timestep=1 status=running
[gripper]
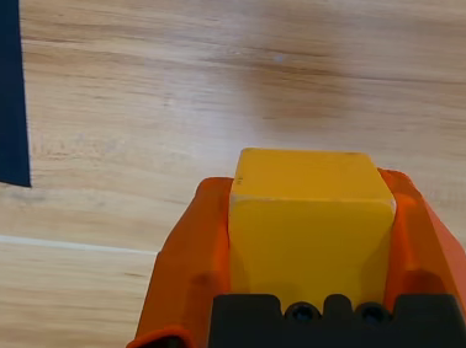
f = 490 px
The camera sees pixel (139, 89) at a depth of 20.7cm.
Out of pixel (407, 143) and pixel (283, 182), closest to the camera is pixel (283, 182).
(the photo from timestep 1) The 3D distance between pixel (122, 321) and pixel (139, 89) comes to 12.5cm.
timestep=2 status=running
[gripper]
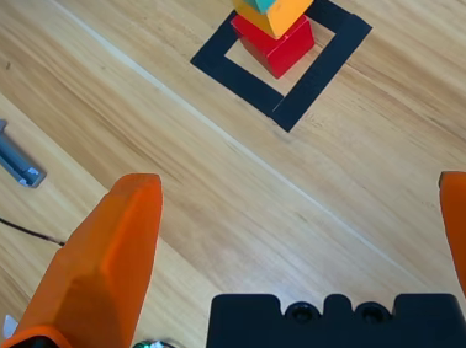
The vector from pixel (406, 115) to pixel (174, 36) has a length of 19.5cm.
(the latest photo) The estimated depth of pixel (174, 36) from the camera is 39.7cm.
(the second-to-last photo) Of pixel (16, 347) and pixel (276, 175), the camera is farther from pixel (16, 347).
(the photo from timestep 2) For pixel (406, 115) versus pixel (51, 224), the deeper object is pixel (51, 224).
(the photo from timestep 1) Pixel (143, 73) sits 20.4cm from the camera.
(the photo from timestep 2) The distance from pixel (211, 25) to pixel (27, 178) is 18.9cm.
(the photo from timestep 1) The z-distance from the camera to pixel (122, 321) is 25.9cm.
